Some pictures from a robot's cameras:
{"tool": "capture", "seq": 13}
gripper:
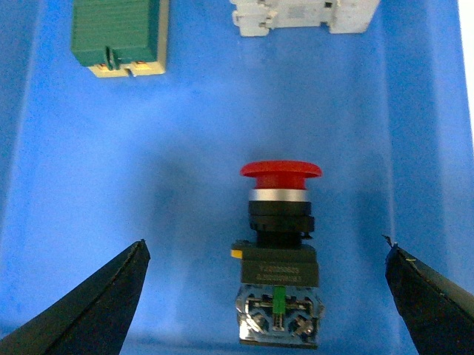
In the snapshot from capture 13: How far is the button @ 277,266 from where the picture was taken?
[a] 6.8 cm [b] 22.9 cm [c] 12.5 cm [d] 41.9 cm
[c] 12.5 cm
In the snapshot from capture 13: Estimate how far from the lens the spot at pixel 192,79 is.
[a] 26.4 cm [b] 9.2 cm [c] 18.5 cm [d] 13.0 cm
[c] 18.5 cm
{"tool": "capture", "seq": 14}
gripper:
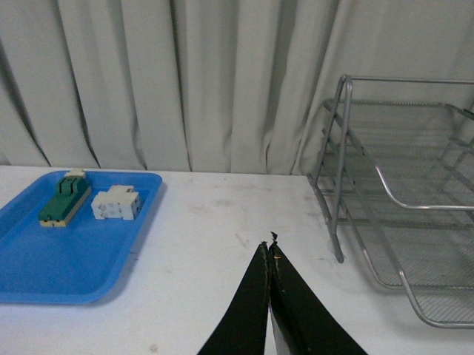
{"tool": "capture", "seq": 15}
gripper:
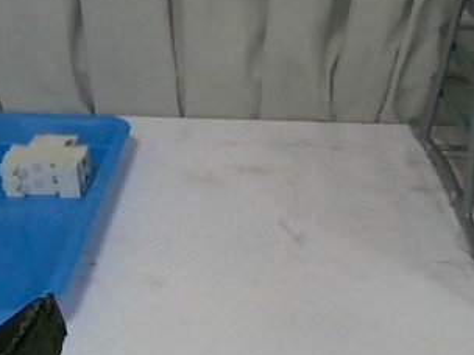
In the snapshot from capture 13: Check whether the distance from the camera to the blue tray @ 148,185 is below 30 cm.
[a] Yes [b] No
[a] Yes
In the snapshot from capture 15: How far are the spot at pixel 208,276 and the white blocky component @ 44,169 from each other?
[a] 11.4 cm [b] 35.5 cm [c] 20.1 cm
[c] 20.1 cm
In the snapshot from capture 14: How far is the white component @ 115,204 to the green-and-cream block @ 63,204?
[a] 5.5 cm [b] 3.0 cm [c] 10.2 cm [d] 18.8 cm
[c] 10.2 cm
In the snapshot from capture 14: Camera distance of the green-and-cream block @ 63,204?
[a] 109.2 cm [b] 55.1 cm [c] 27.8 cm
[b] 55.1 cm
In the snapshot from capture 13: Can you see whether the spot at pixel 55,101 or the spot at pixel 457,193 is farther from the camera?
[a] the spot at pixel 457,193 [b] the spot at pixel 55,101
[b] the spot at pixel 55,101
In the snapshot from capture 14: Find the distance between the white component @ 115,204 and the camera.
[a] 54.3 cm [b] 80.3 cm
[a] 54.3 cm
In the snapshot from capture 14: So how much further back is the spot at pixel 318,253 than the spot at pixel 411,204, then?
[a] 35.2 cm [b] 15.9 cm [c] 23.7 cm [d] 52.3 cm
[b] 15.9 cm
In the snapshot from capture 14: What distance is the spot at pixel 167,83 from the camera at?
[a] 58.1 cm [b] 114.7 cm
[a] 58.1 cm
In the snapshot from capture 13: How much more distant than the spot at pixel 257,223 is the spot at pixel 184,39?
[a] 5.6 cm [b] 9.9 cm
[a] 5.6 cm
